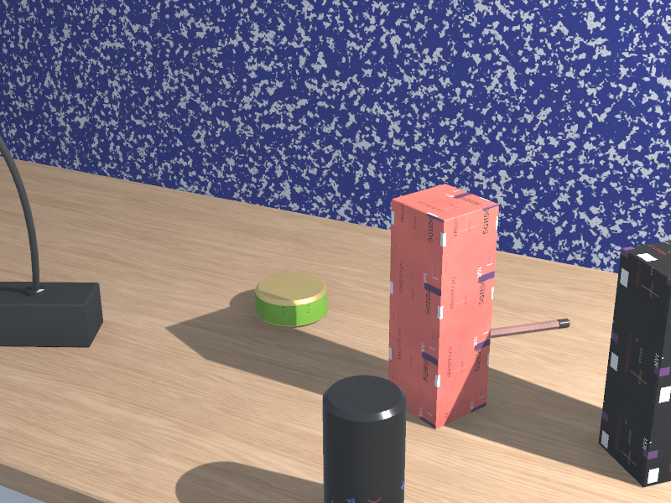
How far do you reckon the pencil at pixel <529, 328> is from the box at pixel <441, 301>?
263 mm

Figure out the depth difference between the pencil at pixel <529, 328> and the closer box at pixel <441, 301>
228 mm

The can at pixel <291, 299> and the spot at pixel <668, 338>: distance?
456 mm

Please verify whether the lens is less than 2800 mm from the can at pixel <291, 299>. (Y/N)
Y

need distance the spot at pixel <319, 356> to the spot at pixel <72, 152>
951 mm

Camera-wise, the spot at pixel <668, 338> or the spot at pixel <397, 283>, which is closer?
the spot at pixel <668, 338>

